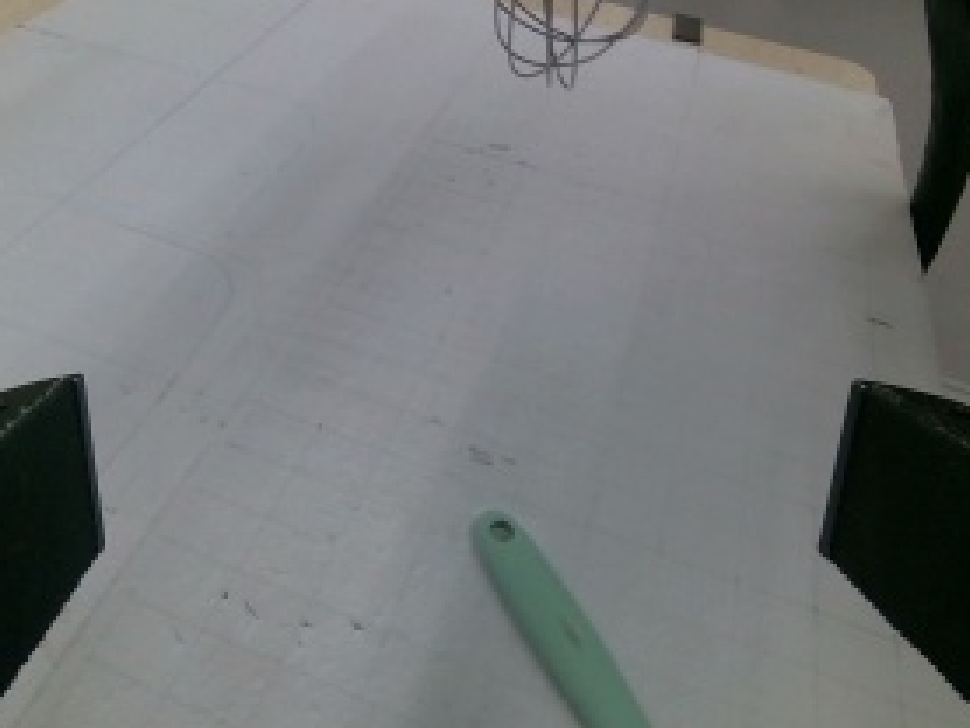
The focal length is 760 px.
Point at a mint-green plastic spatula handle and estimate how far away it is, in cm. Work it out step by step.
Location: (548, 614)
Opposite edges: (551, 670), (601, 637)
Size in the image = √((601 − 551)² + (670 − 637)²) = 60 px
Actual size ≈ 1.8 cm
Depth = focal length × actual size ÷ size in the image = 760 × 1.8 ÷ 60 = 22.8 cm
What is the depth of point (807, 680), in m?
0.218
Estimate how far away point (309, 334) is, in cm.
29.7
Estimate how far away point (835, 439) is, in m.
0.281
